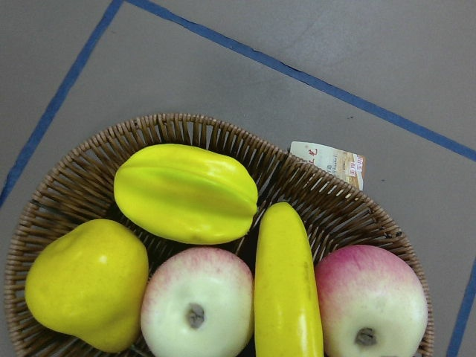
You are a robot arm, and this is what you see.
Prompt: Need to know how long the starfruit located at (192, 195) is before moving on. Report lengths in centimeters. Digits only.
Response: 10.2

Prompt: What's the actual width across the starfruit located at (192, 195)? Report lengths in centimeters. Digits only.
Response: 6.9

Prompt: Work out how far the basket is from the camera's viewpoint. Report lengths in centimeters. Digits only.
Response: 26.2

